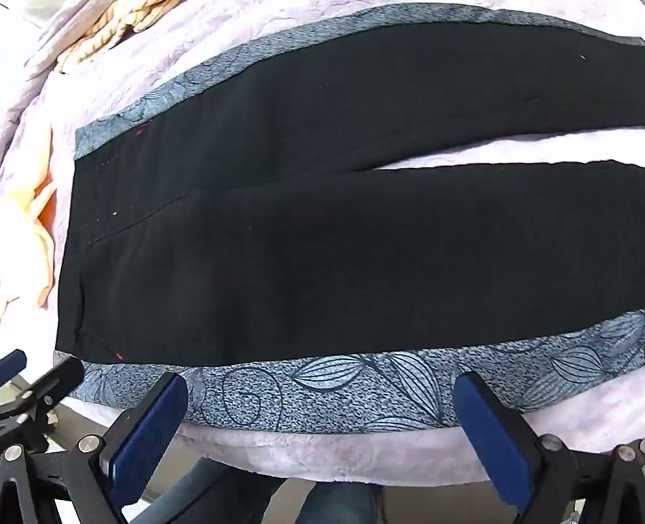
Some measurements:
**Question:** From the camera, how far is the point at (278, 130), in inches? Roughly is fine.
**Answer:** Close to 11 in.

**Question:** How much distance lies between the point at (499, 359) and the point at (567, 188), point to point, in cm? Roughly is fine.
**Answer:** About 14 cm.

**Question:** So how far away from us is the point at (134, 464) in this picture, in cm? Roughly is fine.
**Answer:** 6 cm, roughly.

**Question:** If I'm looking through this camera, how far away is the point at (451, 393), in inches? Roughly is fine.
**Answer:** About 7 in from the camera.

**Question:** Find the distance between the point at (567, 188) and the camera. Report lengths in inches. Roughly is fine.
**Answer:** 7 in from the camera.

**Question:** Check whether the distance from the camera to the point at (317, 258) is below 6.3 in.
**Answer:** No

